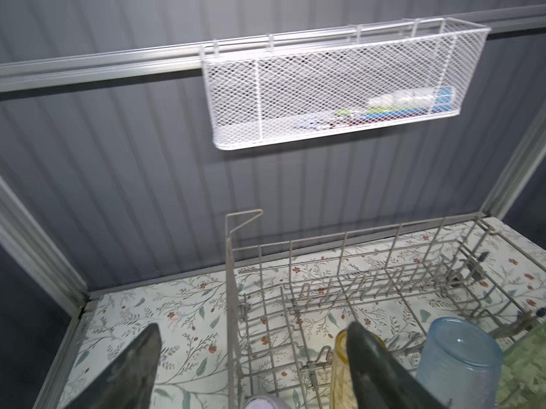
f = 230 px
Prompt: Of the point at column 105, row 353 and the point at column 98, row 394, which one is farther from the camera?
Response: That's the point at column 105, row 353.

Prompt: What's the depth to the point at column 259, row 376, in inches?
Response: About 16.4 in from the camera.

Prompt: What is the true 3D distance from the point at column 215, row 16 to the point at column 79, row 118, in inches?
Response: ~11.1 in

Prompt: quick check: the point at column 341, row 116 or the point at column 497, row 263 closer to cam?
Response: Looks like the point at column 341, row 116.

